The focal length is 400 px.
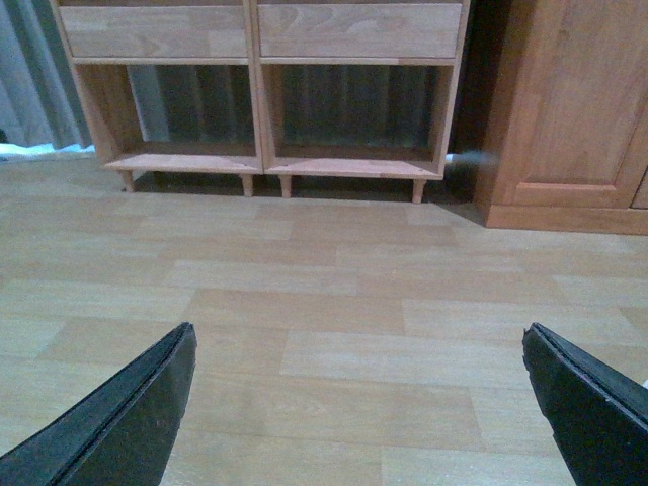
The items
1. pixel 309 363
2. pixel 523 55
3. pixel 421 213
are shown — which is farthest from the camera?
pixel 421 213

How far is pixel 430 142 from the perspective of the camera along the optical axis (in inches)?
56.02

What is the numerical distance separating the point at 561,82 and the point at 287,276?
0.877 meters

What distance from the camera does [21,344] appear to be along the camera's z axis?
0.812 m

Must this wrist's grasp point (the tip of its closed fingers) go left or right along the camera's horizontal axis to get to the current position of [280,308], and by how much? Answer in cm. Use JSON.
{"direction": "left", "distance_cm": 10.6}

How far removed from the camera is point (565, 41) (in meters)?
0.999

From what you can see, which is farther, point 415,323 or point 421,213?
point 421,213

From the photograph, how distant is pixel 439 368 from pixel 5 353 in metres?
0.857

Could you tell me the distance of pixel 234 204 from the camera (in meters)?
1.338

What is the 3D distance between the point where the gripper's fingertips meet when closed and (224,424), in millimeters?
658

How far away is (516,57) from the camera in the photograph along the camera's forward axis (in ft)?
3.451

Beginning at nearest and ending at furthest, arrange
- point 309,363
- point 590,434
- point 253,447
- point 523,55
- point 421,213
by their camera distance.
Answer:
point 590,434 < point 253,447 < point 309,363 < point 523,55 < point 421,213

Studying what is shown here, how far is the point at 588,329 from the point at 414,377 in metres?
0.414

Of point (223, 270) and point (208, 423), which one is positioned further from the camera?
point (223, 270)

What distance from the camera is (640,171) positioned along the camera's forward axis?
111.4cm

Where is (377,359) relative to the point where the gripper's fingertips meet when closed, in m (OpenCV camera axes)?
(0.096, 0.198, 0.690)

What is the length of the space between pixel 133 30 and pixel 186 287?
79.9cm

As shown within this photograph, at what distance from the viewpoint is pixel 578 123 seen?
1095 millimetres

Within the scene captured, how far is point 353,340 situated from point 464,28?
3.020 ft

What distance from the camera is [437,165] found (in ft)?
4.361

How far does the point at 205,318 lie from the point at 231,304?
0.068 metres

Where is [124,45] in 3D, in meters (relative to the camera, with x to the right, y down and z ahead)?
(-0.602, -0.610, 1.201)

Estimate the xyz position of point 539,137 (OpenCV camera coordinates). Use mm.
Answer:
(601, -309, 1118)

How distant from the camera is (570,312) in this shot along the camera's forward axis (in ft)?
2.950

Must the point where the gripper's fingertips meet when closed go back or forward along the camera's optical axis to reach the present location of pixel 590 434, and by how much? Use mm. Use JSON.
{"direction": "back", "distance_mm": 22}

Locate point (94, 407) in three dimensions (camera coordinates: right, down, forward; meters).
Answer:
(-0.041, 0.029, 0.071)
